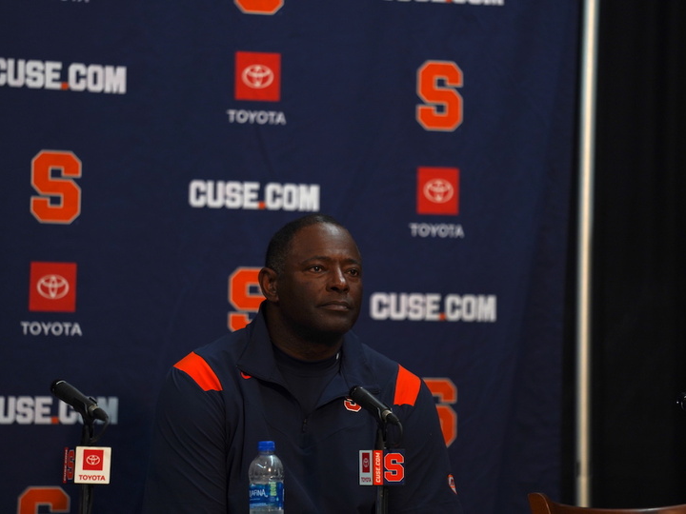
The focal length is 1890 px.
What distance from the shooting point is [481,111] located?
7446mm

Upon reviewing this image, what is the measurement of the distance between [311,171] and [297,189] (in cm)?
9

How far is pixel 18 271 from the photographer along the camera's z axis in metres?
6.85

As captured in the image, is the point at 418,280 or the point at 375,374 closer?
the point at 375,374

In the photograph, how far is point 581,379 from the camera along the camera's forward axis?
751 centimetres

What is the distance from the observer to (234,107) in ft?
23.6

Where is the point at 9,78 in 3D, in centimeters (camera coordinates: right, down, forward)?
(-122, -65, 694)

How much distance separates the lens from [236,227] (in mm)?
7123

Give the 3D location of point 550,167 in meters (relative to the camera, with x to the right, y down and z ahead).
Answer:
(0.82, -0.36, 7.50)

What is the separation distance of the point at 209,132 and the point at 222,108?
0.11 m

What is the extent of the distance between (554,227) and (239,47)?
1429mm

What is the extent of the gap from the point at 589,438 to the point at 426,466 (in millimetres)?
1861

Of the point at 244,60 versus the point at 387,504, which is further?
the point at 244,60

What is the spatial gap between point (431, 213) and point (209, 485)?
2.29 m

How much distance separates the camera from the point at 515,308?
24.2 ft

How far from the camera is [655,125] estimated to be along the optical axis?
7.70 m

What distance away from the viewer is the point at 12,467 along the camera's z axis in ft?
22.1

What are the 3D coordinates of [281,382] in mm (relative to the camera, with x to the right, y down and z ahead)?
(-183, 374, 5653)

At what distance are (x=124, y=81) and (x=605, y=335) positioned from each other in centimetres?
218

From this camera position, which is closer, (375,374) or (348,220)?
(375,374)

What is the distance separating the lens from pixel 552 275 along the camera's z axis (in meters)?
7.44
